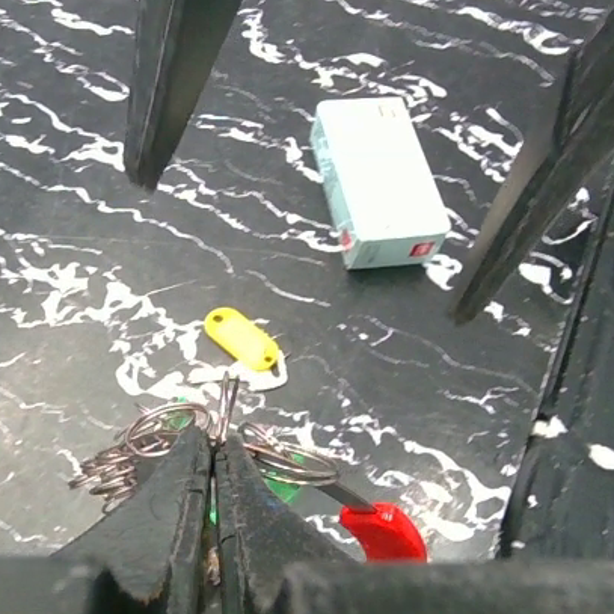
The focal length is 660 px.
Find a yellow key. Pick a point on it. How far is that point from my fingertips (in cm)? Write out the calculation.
Where the fingertips would meet: pixel (211, 441), depth ≈ 14.9 cm
Yellow key: pixel (236, 334), depth ≈ 37.2 cm
Forward = object depth − fingertip depth = 37.2 − 14.9 = 22.3 cm
Right of the fingertips ≈ 1.0 cm
Down from the fingertips ≈ -3.5 cm
Distance = √(forward² + right² + down²) = √(22.3² + 1.0² + (-3.5)²) = 22.6 cm
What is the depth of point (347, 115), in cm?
41.6
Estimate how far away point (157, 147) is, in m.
0.14
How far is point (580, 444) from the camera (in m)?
0.35
